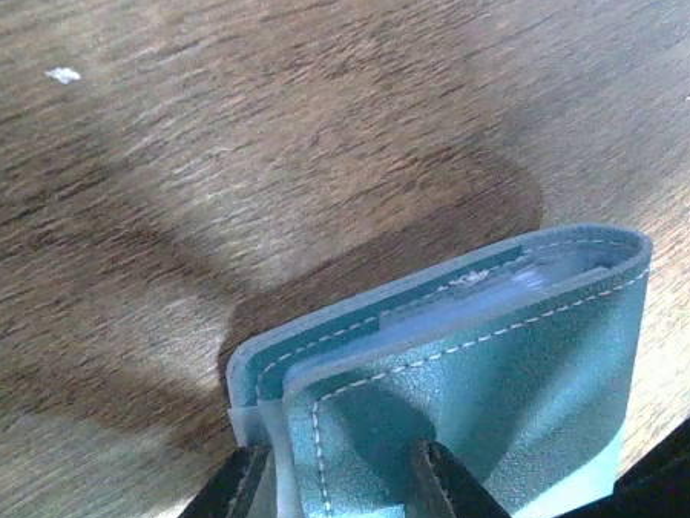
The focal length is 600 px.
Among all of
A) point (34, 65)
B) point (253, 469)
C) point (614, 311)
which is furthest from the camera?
point (614, 311)

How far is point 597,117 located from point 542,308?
42 mm

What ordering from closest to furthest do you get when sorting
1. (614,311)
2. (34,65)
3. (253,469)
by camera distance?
(34,65) → (253,469) → (614,311)

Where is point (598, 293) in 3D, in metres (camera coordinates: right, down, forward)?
(0.042, 0.006, 0.099)

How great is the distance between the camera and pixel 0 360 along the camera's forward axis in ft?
0.233

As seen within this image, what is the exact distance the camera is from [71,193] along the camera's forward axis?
0.068 meters

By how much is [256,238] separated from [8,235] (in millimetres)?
31

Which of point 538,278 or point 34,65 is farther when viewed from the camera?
point 538,278

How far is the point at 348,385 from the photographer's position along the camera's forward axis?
0.085 meters

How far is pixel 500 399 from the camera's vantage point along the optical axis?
0.098 m

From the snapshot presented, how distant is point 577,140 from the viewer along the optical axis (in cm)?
11.3

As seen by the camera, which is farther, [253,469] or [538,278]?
[538,278]

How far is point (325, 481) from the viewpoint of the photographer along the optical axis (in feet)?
0.294

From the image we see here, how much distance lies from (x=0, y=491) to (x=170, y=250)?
0.128ft

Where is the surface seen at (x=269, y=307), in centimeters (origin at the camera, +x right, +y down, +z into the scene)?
(-1.1, 0.7, 9.0)

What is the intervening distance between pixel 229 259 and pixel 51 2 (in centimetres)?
3.7

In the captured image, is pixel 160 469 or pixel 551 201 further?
pixel 551 201

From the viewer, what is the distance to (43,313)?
72 mm

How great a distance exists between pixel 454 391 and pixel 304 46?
0.055m

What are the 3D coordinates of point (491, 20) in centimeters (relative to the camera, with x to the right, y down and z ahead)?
(2.2, -3.6, 9.1)

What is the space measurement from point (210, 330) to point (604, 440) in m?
0.080

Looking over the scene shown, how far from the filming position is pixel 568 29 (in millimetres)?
100

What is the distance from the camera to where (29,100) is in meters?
0.062
